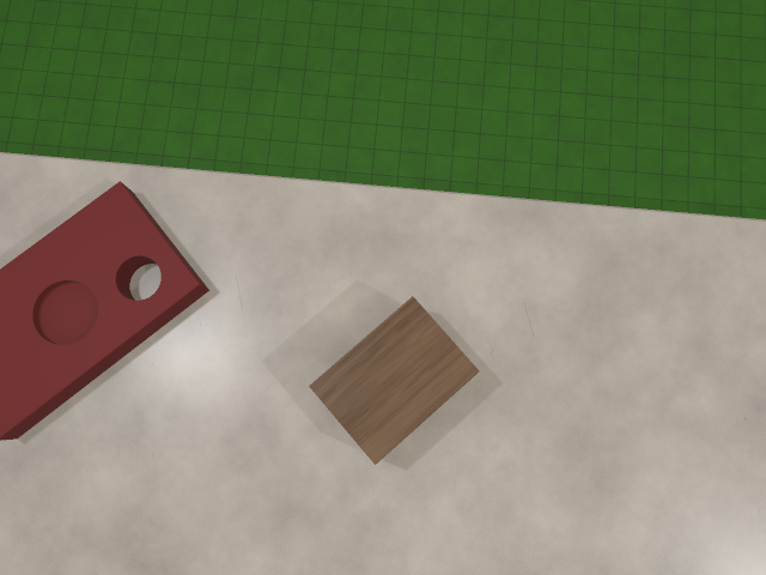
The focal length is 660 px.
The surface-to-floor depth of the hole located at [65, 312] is 0.8cm.
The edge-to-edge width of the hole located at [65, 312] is 4.8cm.
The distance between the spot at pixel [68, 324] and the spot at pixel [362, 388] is 23.0cm.
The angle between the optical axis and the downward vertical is 10°.
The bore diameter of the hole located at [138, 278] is 3.4cm.
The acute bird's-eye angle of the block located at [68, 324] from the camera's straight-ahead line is 50°.
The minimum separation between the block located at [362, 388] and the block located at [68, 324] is 11.5cm.
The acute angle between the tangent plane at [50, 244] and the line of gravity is 90°.
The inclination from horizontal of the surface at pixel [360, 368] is 0°.
